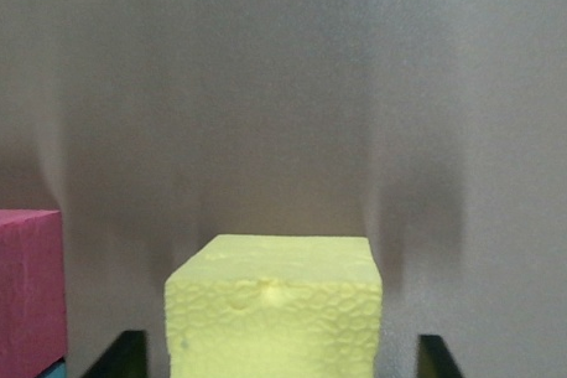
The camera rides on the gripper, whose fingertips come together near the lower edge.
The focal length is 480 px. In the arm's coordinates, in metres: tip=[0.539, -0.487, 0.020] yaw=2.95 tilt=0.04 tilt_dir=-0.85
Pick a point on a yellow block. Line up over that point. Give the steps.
Yellow block: pixel (275, 316)
Where the gripper would land: (283, 361)
Gap right in the picture: about 0.003 m
Gap up in the picture: about 0.029 m
Picture right, in the arm's axes = (cos(yaw), sin(yaw)) = (cos(2.95), sin(2.95)) = (-0.982, 0.190)
Picture up, in the arm's axes = (-sin(yaw), cos(yaw)) = (-0.190, -0.982)
Move = gap right * picture right + gap up * picture up = 0.003 * (-0.982, 0.190) + 0.029 * (-0.190, -0.982) = (-0.008, -0.028) m
New position = tip + move = (0.539, -0.487) + (-0.008, -0.028) = (0.531, -0.515) m
Length of the move = sqrt((-0.008)^2 + (-0.028)^2) = 0.029 m
Already lined up (within 0.02 m)? 0.029 >= 0.02, so no
